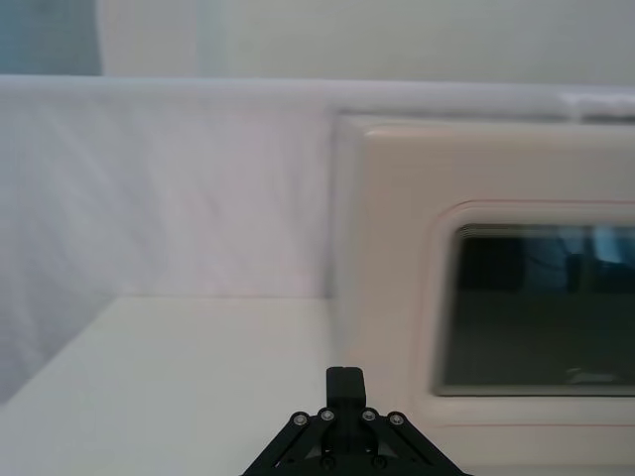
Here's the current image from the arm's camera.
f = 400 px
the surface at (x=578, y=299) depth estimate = 246 mm
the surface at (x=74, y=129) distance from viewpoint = 478 mm
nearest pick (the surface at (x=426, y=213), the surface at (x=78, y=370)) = the surface at (x=426, y=213)
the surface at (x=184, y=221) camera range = 522 mm
